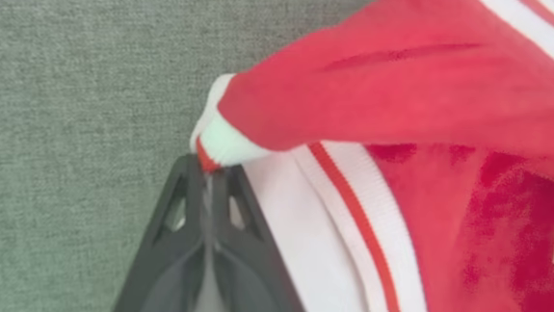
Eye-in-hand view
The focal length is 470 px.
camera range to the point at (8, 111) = 121 mm.
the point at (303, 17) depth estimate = 146 mm.
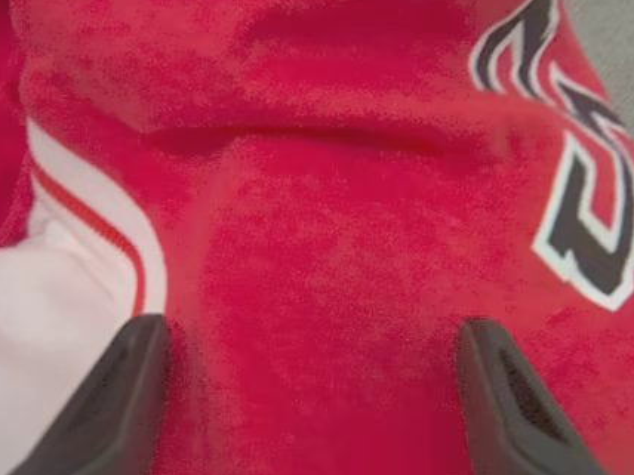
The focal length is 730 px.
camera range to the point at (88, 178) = 121 mm.
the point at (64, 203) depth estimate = 127 mm.
